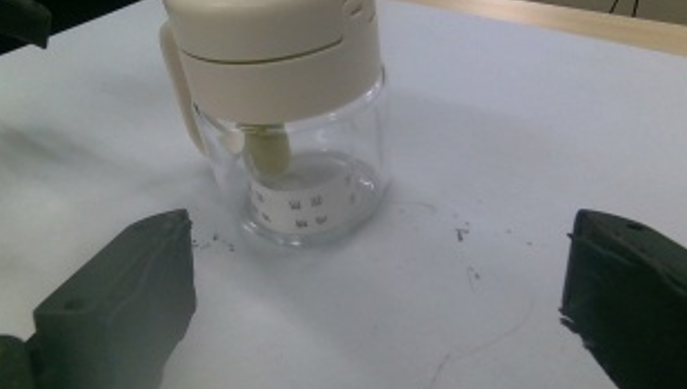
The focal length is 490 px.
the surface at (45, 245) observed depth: 244 millimetres.
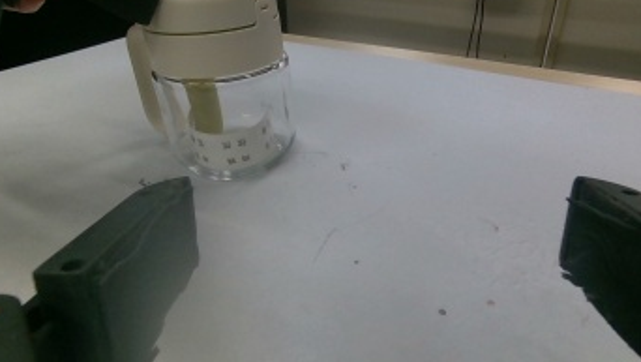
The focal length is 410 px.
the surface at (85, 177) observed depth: 281 millimetres.
